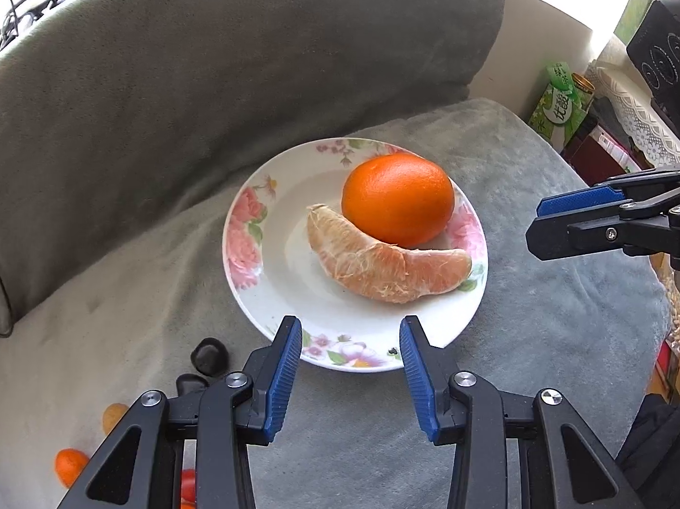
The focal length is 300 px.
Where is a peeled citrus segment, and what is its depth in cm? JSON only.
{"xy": [374, 269], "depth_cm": 17.5}
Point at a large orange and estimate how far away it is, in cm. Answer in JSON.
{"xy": [398, 197], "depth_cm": 17.3}
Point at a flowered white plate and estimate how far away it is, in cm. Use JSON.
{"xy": [275, 273], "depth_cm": 18.8}
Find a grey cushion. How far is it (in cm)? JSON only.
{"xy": [352, 475], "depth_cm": 14.1}
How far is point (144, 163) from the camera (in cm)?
18.6
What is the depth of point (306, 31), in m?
0.184
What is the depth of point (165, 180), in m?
0.212
